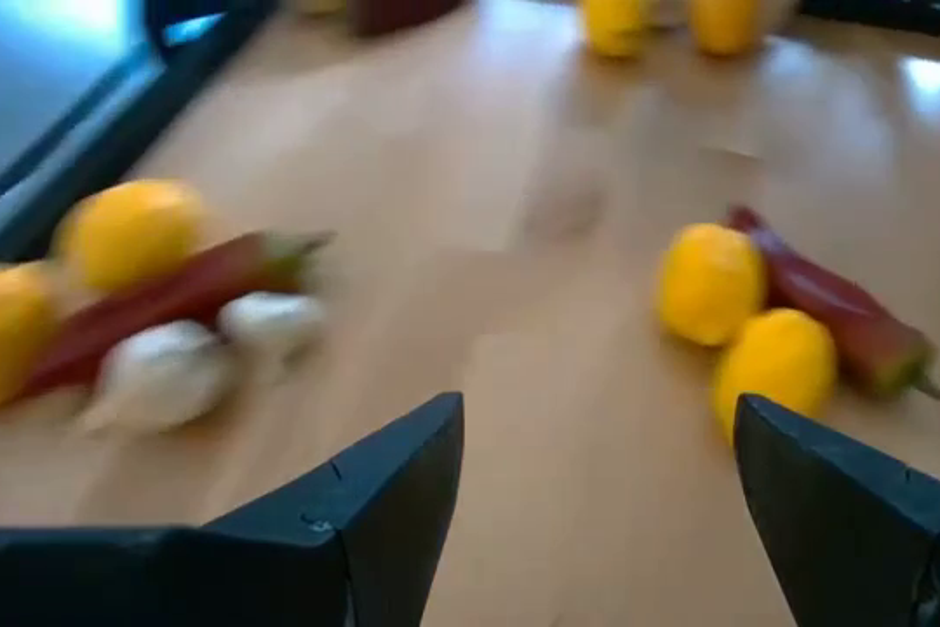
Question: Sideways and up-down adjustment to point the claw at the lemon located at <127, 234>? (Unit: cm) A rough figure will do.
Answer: left: 22, up: 0

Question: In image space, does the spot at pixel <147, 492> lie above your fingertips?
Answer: no

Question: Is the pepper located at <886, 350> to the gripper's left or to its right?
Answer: right

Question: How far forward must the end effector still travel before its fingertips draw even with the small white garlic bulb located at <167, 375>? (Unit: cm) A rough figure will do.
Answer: 12

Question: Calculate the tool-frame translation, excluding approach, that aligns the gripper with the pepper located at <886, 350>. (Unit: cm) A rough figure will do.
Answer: right: 14, down: 5

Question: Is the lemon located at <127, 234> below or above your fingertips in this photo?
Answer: above

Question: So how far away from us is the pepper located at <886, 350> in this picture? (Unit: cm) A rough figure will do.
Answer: 26

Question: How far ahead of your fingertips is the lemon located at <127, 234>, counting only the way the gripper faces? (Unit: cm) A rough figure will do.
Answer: 17

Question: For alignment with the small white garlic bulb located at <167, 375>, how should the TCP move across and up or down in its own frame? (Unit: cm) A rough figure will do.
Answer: left: 17, down: 5

